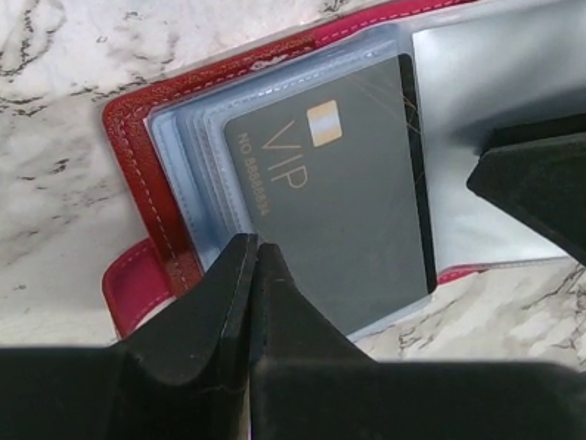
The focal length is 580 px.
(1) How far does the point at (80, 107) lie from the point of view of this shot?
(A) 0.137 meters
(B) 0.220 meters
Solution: A
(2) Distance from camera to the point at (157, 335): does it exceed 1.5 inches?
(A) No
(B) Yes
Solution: B
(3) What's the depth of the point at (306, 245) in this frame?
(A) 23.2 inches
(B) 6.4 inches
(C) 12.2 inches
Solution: B
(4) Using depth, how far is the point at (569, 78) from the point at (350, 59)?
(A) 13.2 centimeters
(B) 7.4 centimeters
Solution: B
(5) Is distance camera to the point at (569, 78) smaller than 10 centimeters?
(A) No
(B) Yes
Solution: A
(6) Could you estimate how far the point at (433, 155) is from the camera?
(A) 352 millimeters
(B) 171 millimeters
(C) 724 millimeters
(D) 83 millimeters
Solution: B
